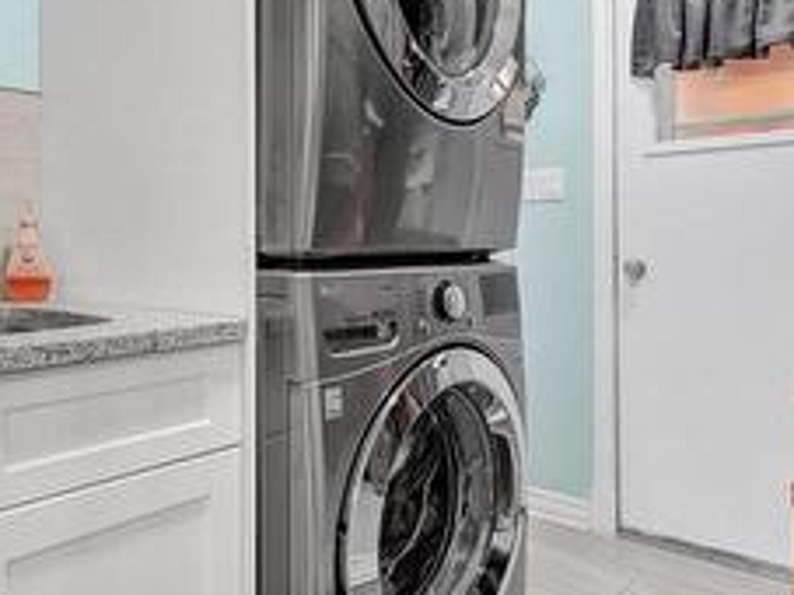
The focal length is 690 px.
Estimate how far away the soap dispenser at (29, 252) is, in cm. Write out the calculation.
Endpoints: (26, 212), (26, 303)
Physical span ≈ 17.5 cm
Apparent span = 303 - 212 = 91 px
Depth = focal length · physical span / apparent span = 690 · 17.5 / 91 = 132.7 cm
